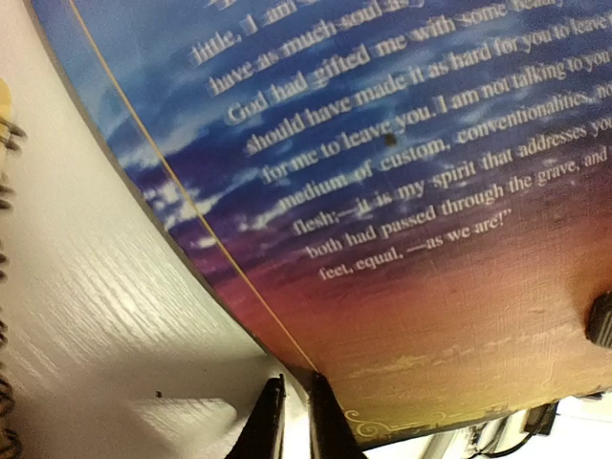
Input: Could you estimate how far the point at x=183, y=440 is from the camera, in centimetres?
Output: 7.2 cm
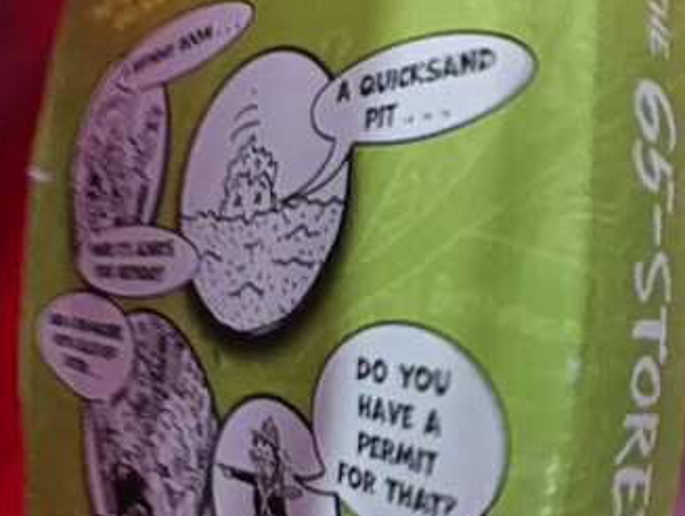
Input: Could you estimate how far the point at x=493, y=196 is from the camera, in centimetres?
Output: 6.2 cm
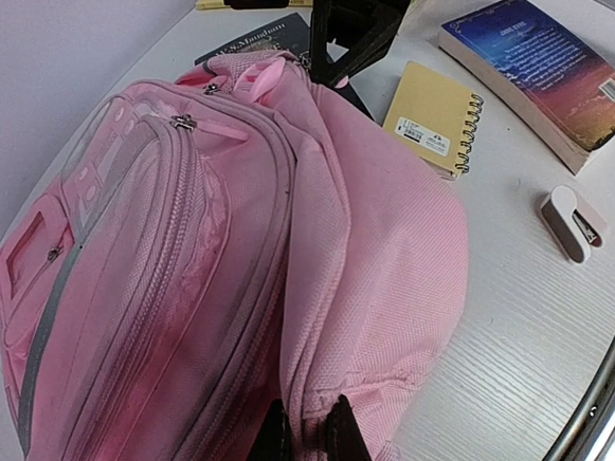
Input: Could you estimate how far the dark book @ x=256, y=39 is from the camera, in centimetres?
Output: 41.2 cm
